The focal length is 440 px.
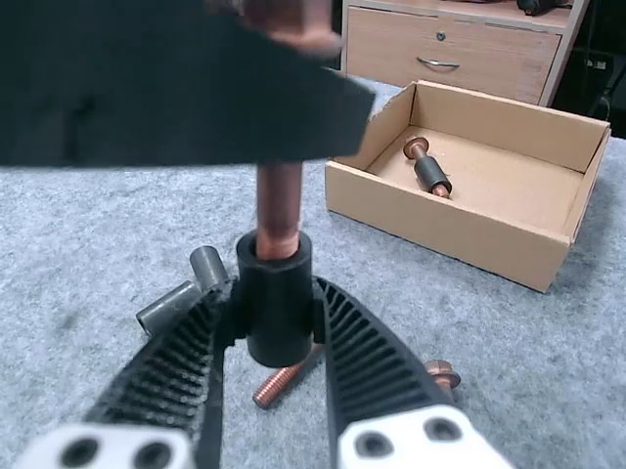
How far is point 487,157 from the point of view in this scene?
0.357m

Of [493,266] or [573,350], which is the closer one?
[573,350]

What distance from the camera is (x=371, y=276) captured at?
272 millimetres

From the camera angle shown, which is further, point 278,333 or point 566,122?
point 566,122

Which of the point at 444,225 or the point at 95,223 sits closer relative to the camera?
the point at 444,225

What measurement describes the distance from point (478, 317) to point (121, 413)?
210mm

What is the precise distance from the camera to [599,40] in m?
1.206

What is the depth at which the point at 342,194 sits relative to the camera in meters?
0.299

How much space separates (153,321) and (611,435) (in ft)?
0.739

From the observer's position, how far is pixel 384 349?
100 mm

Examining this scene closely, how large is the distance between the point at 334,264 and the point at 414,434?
0.669 ft

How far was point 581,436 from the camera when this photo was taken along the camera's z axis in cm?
19.7

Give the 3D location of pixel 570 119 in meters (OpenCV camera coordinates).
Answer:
(0.193, -0.080, 0.327)

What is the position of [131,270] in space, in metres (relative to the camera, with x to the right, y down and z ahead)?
(-0.111, 0.026, 0.281)

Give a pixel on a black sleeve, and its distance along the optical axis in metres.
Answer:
(276,294), 0.111 metres

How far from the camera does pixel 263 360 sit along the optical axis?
0.411 ft

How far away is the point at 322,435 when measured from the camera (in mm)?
202

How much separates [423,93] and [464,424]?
34.3 centimetres
